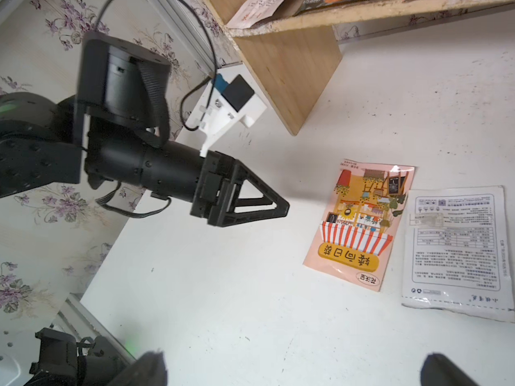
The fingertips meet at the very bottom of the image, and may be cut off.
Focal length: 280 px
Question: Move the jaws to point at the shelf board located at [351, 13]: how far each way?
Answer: 59 millimeters right / 128 millimeters up

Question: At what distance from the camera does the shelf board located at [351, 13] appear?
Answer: 265 millimeters

